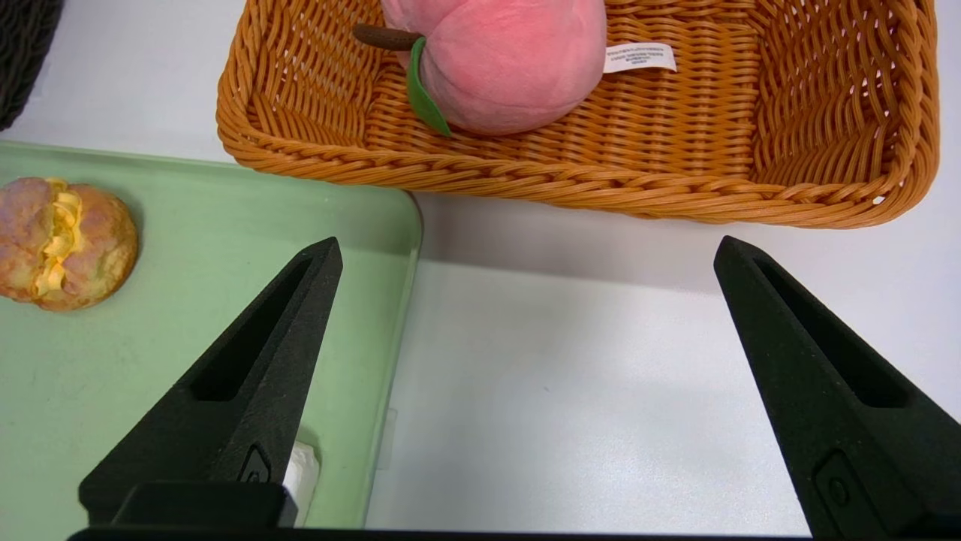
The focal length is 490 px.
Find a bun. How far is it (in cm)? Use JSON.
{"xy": [68, 231], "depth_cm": 26.8}
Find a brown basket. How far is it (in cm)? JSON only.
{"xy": [775, 136], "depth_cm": 24.9}
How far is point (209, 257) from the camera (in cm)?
29.6
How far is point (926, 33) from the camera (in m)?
0.19
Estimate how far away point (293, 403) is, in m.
0.09
